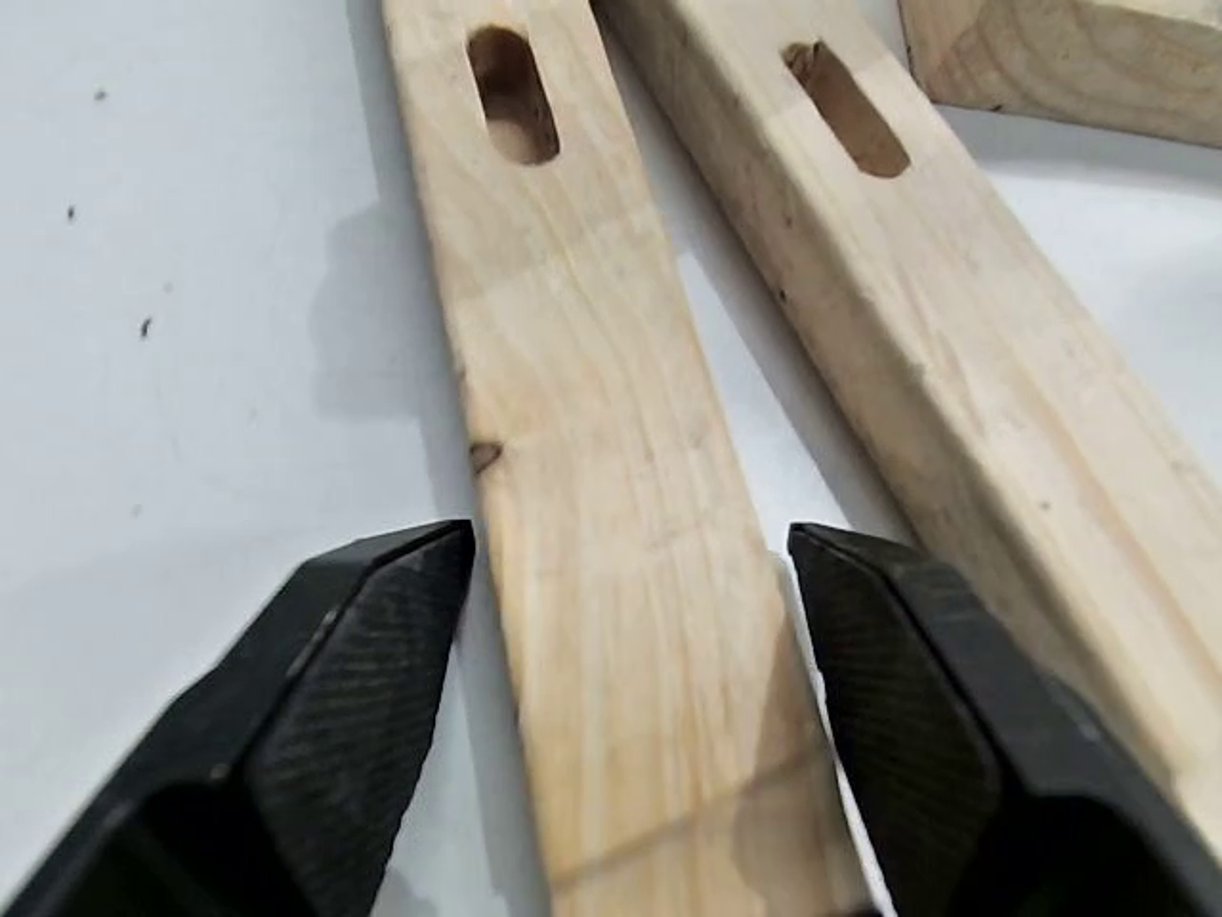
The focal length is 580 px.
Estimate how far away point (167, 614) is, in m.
0.094
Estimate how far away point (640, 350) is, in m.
0.094
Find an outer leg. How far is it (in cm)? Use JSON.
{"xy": [590, 480], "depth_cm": 8.7}
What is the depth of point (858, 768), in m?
0.079
